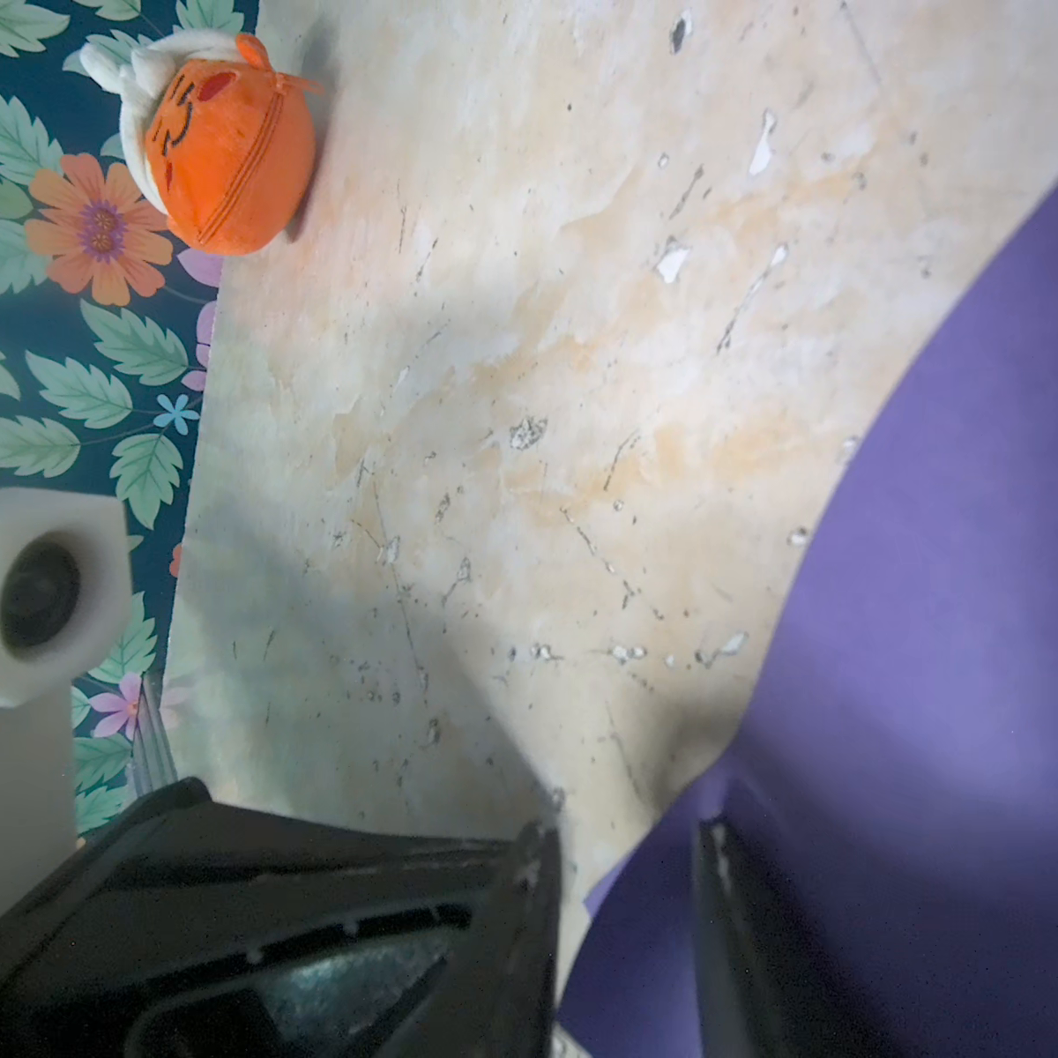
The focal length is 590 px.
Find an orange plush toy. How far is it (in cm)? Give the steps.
Location: (216, 122)
Endpoints: (128, 167), (313, 83)
Size in pixels = sqrt((313 - 128)^2 + (167 - 83)^2) = 203 px
Real size: about 8.9 cm
Depth = focal length * real size / size in pixels = 590 * 8.9 / 203 = 25.9 cm
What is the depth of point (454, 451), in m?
0.158
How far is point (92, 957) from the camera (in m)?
0.087
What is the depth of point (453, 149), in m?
0.176
